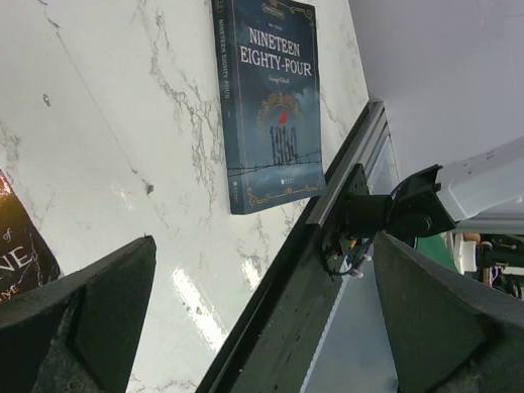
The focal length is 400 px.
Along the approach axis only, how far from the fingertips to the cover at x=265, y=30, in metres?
0.278 m.
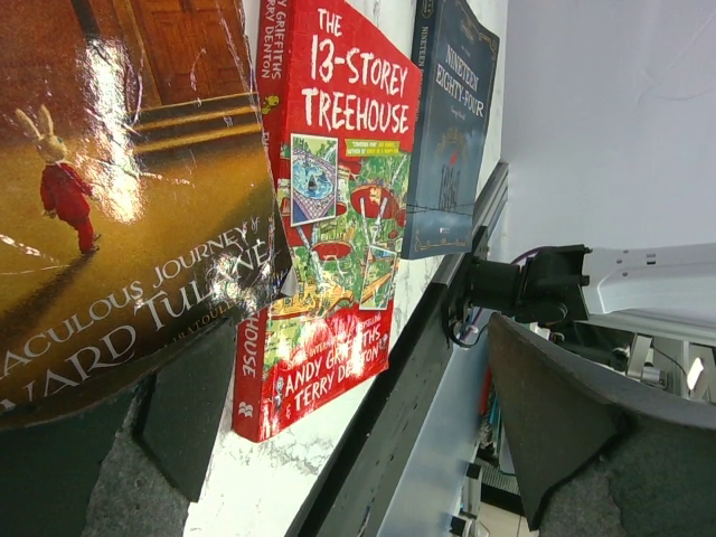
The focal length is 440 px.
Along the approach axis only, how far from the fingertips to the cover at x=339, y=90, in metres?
0.113 m.
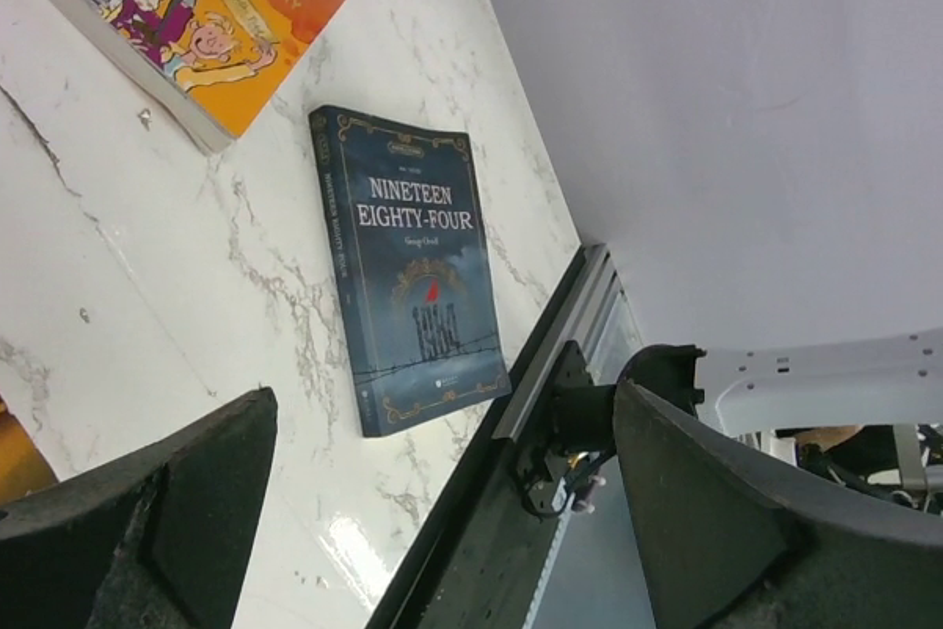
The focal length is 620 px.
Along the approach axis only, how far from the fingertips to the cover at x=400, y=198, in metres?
0.258 m.
